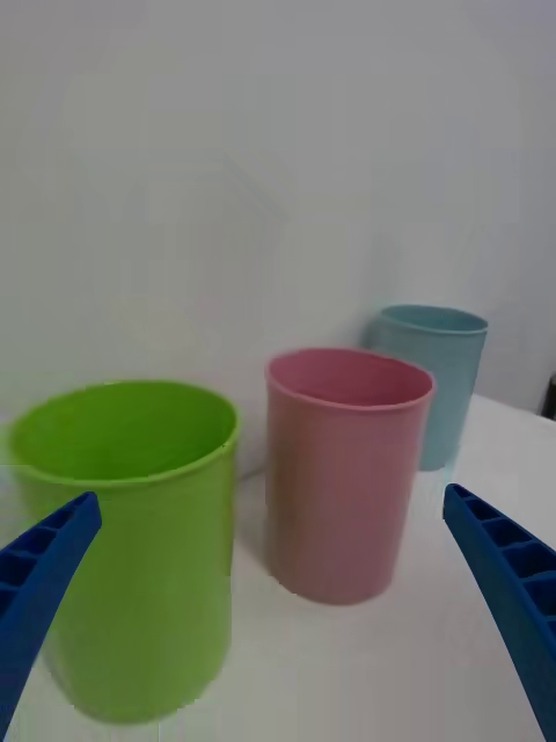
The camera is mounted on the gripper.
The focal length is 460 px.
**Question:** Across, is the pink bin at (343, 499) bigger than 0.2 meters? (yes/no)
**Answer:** no

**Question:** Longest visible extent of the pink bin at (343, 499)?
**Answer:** about 0.266 meters

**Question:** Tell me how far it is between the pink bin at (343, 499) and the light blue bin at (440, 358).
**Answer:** about 0.311 meters

